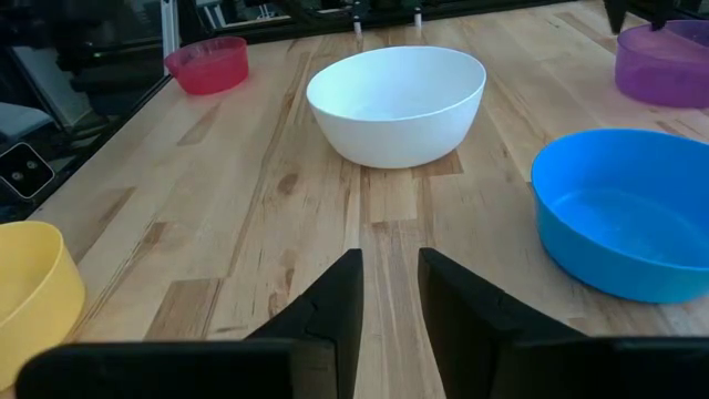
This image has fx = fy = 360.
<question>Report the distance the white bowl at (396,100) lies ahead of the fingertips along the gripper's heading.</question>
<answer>About 12.4 inches, forward only.</answer>
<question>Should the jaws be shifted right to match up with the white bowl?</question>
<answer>yes</answer>
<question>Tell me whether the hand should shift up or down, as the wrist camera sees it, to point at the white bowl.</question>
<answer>It has to go up to point at the white bowl.</answer>
